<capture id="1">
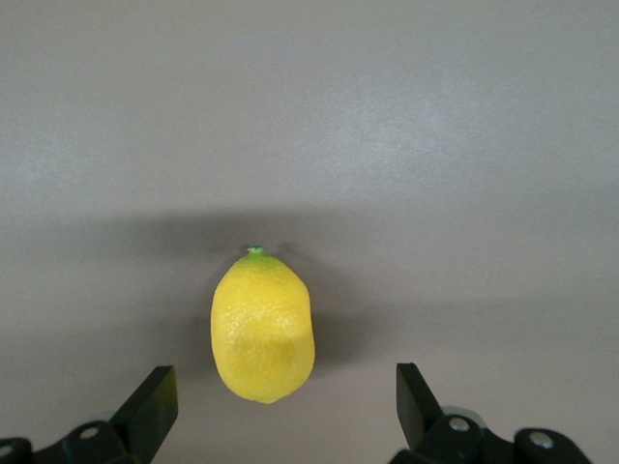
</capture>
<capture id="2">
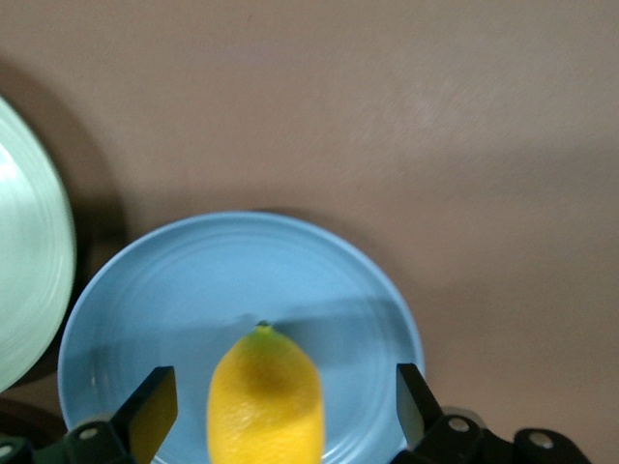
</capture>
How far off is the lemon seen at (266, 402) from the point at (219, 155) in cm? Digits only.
13.0
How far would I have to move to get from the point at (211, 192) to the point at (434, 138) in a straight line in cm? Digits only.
12.9
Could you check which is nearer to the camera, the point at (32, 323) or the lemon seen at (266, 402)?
lemon seen at (266, 402)
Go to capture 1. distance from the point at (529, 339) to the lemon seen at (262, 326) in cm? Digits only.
18.4
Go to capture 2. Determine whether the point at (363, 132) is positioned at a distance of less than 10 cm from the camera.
Nope
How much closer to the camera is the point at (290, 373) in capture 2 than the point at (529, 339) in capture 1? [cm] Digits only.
7.3
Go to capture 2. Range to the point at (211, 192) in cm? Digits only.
21.0
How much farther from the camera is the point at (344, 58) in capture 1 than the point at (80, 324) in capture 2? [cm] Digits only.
3.8
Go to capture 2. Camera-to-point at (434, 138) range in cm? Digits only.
21.0
